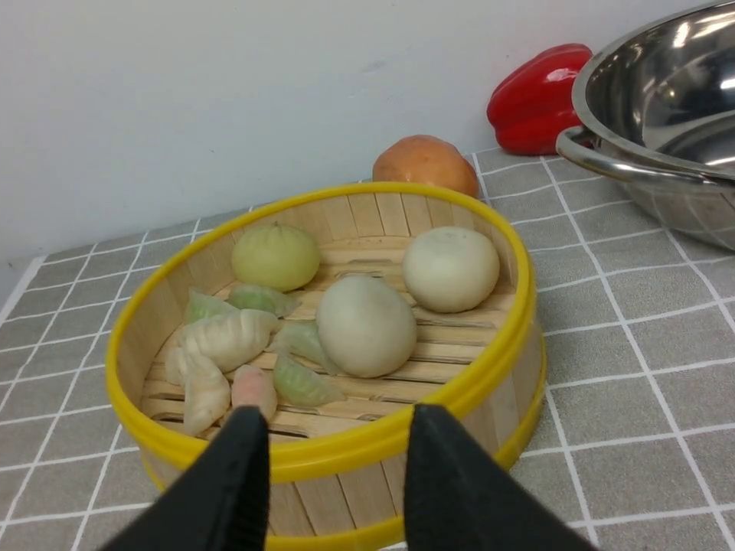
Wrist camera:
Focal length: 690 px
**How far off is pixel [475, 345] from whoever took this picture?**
0.340 metres

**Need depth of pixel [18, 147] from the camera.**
0.552 metres

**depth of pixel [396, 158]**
0.474 metres

